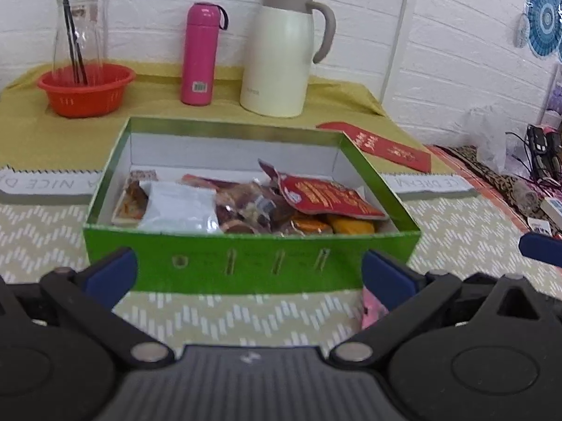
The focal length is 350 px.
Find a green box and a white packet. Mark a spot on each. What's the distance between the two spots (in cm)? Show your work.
Green box: at (173, 147), depth ≈ 42.6 cm
White packet: at (176, 208), depth ≈ 28.0 cm
Offset across the image ≈ 6.9 cm
Depth offset = 42.6 − 28.0 = 14.6 cm
Total distance = √(offset across the image² + depth offset²) = √(6.9² + 14.6²) = 16.1 cm
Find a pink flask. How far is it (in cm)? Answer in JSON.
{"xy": [204, 17], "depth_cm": 59.5}
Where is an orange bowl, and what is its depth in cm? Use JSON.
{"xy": [69, 101], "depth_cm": 50.8}
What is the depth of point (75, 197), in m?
0.355
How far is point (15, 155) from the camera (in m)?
0.404
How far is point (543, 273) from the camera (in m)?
0.333
